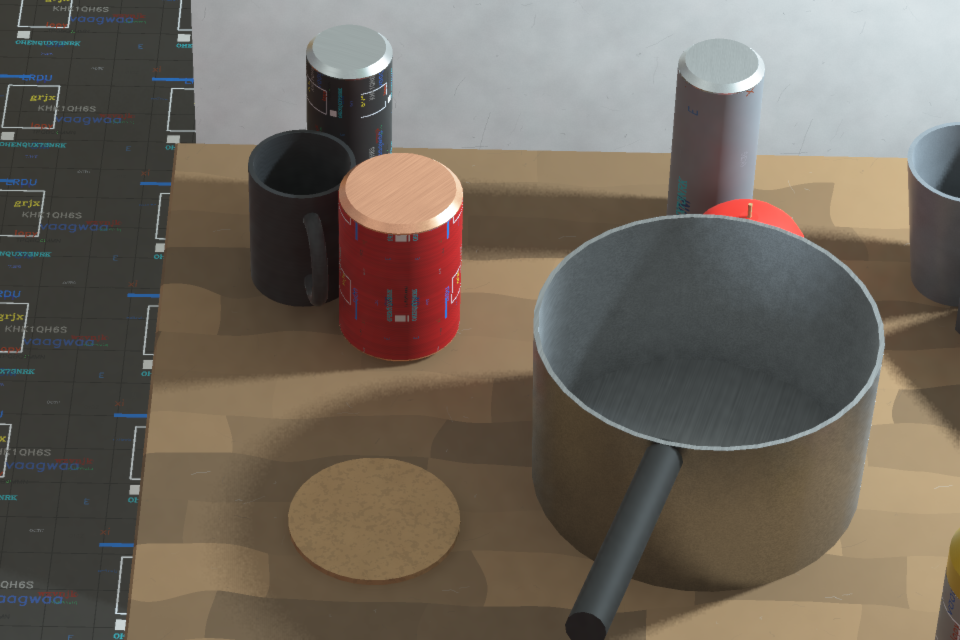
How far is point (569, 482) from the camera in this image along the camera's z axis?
2046 millimetres

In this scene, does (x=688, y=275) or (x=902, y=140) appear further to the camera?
(x=902, y=140)

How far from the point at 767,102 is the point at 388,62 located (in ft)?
1.79

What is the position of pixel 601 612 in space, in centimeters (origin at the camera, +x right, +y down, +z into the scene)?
(6.2, 15.0, 184.3)

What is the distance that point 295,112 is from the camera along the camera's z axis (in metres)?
2.68

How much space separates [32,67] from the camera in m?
3.63

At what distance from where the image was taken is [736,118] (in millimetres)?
2198

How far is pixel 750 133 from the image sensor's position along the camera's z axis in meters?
2.21

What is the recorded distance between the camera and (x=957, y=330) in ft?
7.28

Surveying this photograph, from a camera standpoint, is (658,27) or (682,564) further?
(658,27)

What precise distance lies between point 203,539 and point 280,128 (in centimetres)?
67.3

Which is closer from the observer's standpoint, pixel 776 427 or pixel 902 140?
pixel 776 427

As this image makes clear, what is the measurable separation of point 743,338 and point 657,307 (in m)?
0.06

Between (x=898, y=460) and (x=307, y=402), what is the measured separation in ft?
1.16

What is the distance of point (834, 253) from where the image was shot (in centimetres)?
227.3

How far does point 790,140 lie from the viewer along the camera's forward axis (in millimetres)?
2696

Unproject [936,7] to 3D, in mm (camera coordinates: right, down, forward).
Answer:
(331, -227, 2613)
